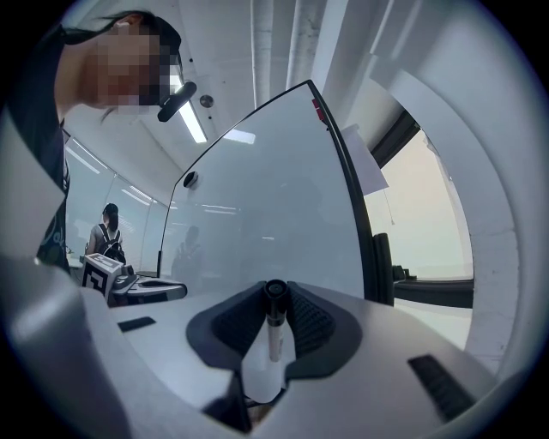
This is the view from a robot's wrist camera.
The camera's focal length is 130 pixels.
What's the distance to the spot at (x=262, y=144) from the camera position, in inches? 14.2 in
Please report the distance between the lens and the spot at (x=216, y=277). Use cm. 33.5 cm
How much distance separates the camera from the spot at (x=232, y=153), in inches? 17.6 in
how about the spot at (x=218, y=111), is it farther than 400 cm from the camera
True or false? false
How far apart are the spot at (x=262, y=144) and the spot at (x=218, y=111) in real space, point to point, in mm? 2224 mm
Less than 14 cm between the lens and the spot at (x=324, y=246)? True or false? false
